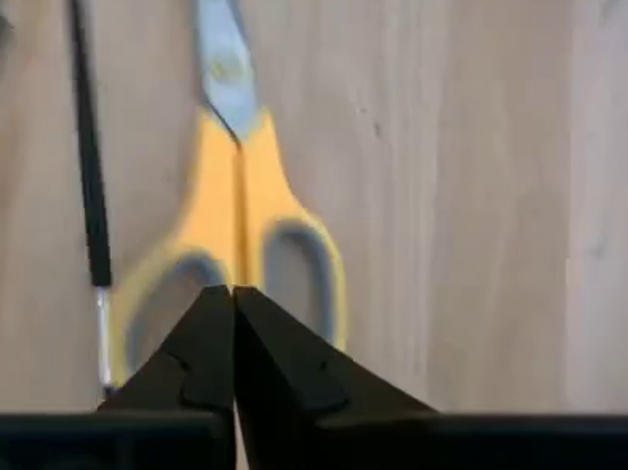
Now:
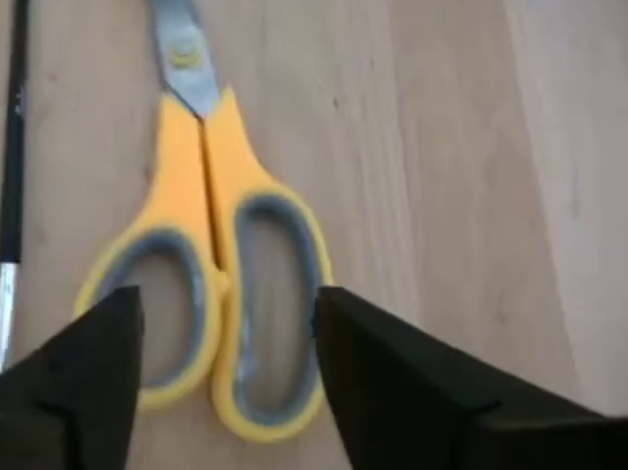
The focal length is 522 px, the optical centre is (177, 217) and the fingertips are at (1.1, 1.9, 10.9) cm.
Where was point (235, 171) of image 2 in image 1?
[267, 198]
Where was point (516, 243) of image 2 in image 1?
[534, 283]
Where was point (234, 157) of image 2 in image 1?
[267, 184]
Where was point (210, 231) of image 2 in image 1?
[239, 255]
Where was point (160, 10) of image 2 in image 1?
[205, 17]
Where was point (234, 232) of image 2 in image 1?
[261, 259]
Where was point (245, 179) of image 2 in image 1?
[276, 206]
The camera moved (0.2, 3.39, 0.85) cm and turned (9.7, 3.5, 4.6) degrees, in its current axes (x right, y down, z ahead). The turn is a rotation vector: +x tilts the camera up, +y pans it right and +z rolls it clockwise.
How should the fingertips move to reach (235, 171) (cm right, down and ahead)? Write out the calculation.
In image 1: (267, 198)
Lens distortion: small
Without the rotation = (267, 198) rotated by (-9.7, -3.5, -4.6) degrees = (237, 281)
Disparity in y = 281 - 171 = 110 px
Pixels from centre = 281 - 217 = 64 px
Depth = (focal length * move down - pixels from centre * move ahead) / disparity = (522 * 3.39 - 64 * 0.85) / 110 = (1769.58 - 54.4) / 110 = 1715.18 / 110 = 15.6 cm
Right of the camera = (x - centre x) * depth / focal length = (235 - 177) * 15.6 / 522 = 1.7 cm
Down from the camera = (y - centre y) * depth / focal length = (171 - 217) * 15.6 / 522 = -1.4 cm
From the fingertips = (right, down, depth) - fingertips = (1.7, -1.4, 15.6) - (1.1, 1.9, 10.9) = (0.6, -3.3, 4.7) cm
Would closing now pinch that exact spot? no
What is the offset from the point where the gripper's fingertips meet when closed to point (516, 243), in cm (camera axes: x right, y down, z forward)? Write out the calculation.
In image 1: (534, 283)
Lens distortion: small
Without the rotation = (534, 283) rotated by (-9.7, -3.5, -4.6) degrees = (507, 343)
Disparity in y = 343 - 243 = 100 px
Pixels from centre = 343 - 217 = 126 px
Depth = (focal length * move down - pixels from centre * move ahead) / disparity = (522 * 3.39 - 126 * 0.85) / 100 = (1769.58 - 107.1) / 100 = 1662.48 / 100 = 16.6 cm
Right of the camera = (x - centre x) * depth / focal length = (516 - 177) * 16.6 / 522 = 10.8 cm
Down from the camera = (y - centre y) * depth / focal length = (243 - 217) * 16.6 / 522 = 0.8 cm
From the fingertips = (right, down, depth) - fingertips = (10.8, 0.8, 16.6) - (1.1, 1.9, 10.9) = (9.7, -1.1, 5.7) cm
Would closing now pinch that exact spot? no
